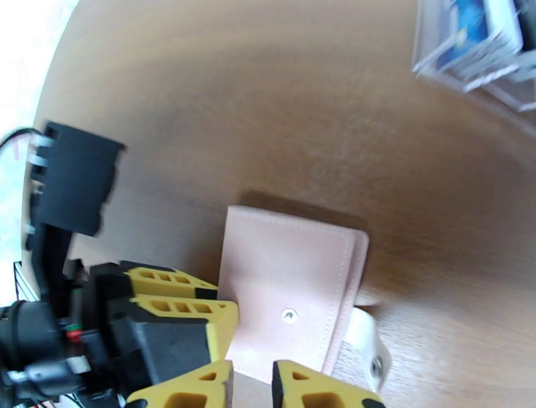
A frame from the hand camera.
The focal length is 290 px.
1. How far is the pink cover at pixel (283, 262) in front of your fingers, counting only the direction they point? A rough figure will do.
approximately 7 cm
